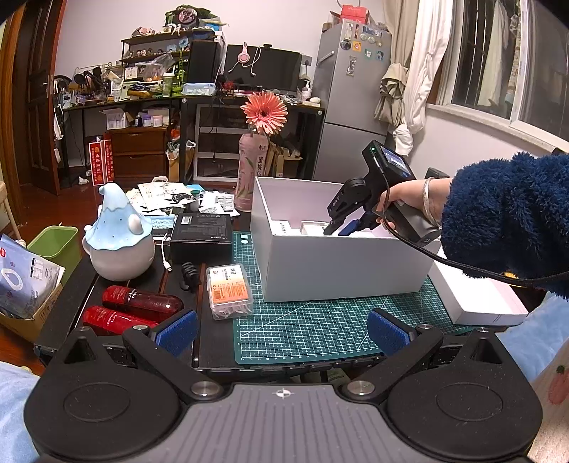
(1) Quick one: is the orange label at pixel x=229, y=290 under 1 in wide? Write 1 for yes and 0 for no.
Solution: 0
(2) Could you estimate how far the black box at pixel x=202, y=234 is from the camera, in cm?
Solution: Estimated at 40.7 cm.
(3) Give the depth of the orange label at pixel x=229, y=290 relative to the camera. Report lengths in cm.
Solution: The orange label at pixel x=229, y=290 sits about 33.3 cm away.
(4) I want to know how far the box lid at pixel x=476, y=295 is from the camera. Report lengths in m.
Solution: The camera is 0.445 m from the box lid at pixel x=476, y=295.
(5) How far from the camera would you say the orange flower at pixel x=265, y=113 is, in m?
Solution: Somewhere near 0.490 m.
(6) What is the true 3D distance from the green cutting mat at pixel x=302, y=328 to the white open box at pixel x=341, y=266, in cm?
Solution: That's roughly 9.7 cm.
